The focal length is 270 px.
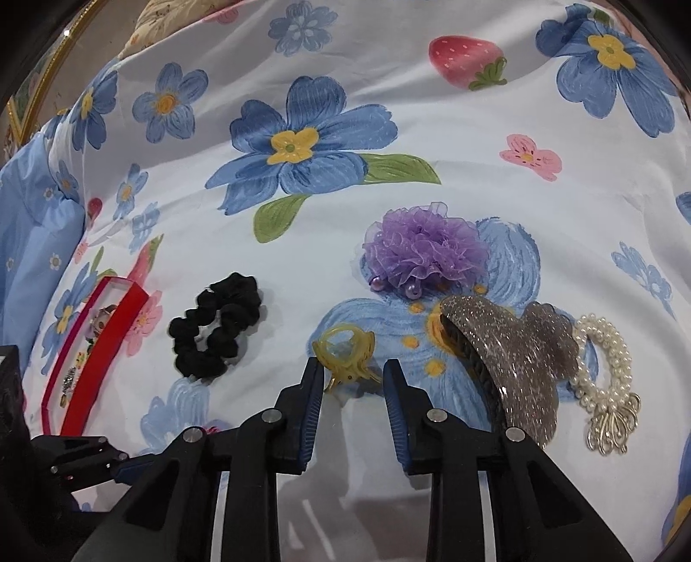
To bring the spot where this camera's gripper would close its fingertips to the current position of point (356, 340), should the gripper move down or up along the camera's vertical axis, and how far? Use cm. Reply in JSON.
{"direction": "up", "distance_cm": 1.8}

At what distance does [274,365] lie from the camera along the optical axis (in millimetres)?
159

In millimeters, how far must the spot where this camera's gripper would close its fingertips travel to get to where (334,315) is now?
50

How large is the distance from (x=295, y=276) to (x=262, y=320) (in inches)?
1.70

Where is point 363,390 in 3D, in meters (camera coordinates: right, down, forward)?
(0.007, 0.050, 0.136)

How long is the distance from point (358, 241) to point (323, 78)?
301 mm

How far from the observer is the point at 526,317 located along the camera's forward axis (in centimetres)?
10.9

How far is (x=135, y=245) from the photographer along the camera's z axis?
36.9 cm

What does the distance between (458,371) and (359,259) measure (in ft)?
0.355

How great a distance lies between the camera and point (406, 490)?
0.327 feet

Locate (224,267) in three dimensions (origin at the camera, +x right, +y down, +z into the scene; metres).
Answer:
(-0.117, -0.027, 0.227)

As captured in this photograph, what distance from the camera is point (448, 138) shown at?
26.3 cm

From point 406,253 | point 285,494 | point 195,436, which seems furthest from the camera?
point 406,253

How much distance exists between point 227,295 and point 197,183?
29.9 centimetres

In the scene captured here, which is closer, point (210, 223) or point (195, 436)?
point (195, 436)

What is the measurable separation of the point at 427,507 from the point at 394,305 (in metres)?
0.120

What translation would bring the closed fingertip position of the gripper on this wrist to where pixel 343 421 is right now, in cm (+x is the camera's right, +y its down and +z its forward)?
(-0.5, 2.9, -0.1)

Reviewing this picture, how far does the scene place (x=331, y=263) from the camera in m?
0.201

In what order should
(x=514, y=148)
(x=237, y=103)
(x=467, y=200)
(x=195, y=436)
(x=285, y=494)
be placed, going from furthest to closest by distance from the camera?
(x=237, y=103), (x=514, y=148), (x=467, y=200), (x=285, y=494), (x=195, y=436)

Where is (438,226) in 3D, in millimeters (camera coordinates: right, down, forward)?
(56, -45, 159)

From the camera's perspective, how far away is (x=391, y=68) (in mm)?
275

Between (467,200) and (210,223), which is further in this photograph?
(210,223)

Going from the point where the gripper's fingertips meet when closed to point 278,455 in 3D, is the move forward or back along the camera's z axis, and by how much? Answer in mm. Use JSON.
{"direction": "back", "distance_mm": 64}

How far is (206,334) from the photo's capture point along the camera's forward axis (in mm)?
172

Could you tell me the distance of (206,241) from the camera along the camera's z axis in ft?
0.853

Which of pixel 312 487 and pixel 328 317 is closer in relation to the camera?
pixel 312 487

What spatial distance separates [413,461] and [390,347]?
89mm
